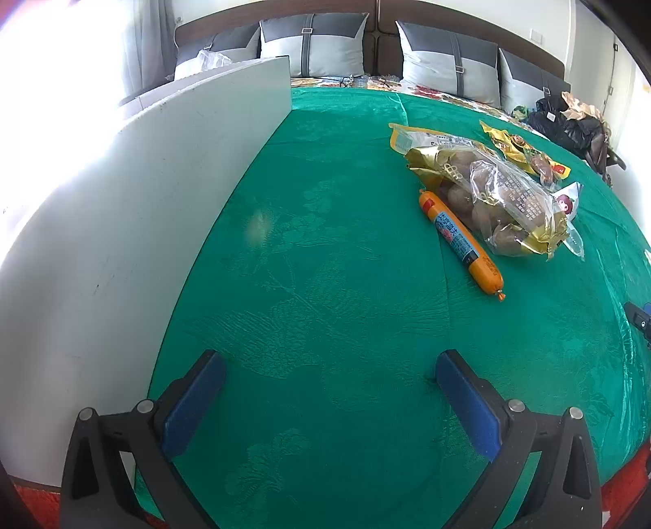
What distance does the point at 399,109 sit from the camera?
0.352 m

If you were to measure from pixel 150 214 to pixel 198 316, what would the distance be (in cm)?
6.3

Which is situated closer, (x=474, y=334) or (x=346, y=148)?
(x=474, y=334)

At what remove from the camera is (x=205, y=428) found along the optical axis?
0.091 metres

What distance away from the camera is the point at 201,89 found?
11.9cm

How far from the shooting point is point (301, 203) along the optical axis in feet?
0.597

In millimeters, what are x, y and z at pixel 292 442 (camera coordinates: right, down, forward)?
(-16, 70, 90)

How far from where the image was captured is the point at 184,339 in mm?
118

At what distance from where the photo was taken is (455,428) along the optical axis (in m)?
0.090

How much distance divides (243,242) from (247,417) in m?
0.109

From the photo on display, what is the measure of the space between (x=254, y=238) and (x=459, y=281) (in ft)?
0.439

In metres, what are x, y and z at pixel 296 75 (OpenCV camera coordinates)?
(-0.158, -1.007, 0.932)

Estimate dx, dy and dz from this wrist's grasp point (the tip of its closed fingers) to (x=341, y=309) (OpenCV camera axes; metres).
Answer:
(0.007, -0.019, -0.002)

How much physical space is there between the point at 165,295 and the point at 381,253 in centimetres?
13.3

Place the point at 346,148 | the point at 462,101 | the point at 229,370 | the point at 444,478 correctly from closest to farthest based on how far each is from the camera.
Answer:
the point at 444,478 < the point at 229,370 < the point at 346,148 < the point at 462,101

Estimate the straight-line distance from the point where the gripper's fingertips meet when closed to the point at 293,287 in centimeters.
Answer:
3.6

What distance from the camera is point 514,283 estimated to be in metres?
0.136

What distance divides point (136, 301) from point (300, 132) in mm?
266

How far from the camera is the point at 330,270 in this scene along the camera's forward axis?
0.144 meters

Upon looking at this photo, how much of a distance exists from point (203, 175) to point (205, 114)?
47mm

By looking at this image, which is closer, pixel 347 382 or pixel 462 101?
pixel 347 382

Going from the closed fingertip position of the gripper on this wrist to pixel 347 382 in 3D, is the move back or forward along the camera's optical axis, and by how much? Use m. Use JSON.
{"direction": "back", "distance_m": 0.024}

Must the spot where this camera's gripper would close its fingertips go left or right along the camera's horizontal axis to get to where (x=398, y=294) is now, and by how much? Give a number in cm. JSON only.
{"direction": "right", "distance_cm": 3.8}

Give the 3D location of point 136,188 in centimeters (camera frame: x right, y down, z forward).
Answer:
(-9.5, -4.5, 9.1)

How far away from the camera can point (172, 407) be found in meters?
0.063

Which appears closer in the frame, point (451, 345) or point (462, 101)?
point (451, 345)

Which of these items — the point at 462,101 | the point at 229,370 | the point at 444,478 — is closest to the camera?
the point at 444,478
